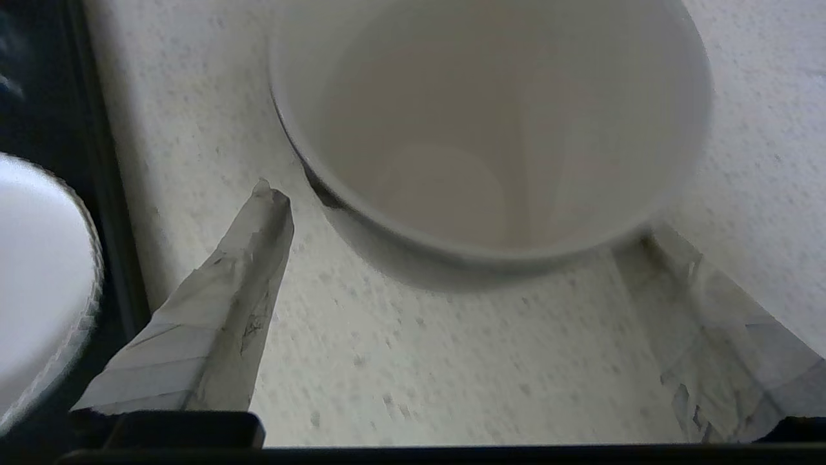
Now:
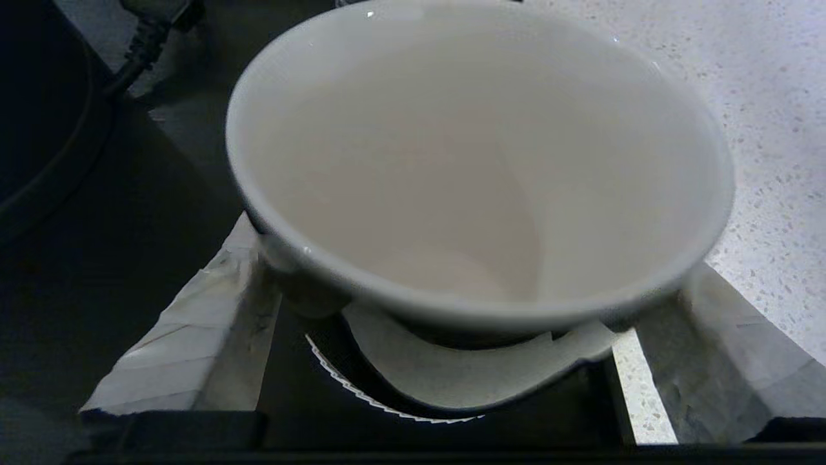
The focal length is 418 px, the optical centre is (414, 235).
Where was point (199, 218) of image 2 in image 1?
out of view
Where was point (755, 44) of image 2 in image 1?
out of view
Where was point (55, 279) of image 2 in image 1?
out of view
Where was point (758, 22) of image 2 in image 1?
out of view
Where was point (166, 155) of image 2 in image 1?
out of view
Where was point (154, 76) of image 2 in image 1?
out of view
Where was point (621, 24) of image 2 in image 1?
out of view
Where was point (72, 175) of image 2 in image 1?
out of view
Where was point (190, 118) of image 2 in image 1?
out of view
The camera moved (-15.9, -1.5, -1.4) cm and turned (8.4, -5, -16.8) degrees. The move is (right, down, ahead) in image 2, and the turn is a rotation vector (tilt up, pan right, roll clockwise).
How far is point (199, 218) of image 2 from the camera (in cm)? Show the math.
In image 1: out of view, so can't triangulate
Depth: about 17.0 cm
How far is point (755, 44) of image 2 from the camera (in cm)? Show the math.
In image 1: out of view, so can't triangulate
Depth: about 25.1 cm
